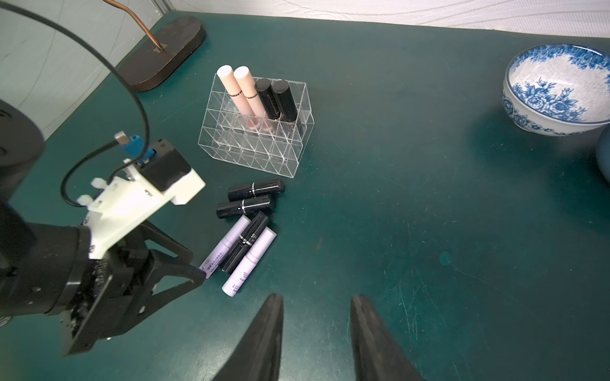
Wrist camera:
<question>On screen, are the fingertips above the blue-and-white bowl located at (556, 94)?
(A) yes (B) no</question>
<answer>B</answer>
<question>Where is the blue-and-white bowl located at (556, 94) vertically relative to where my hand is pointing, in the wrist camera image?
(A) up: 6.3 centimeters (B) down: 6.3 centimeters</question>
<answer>A</answer>
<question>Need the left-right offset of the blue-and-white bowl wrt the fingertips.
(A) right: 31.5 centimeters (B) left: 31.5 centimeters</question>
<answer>A</answer>
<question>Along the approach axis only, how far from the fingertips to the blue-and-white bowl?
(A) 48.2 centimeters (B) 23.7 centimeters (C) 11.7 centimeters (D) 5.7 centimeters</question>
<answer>B</answer>
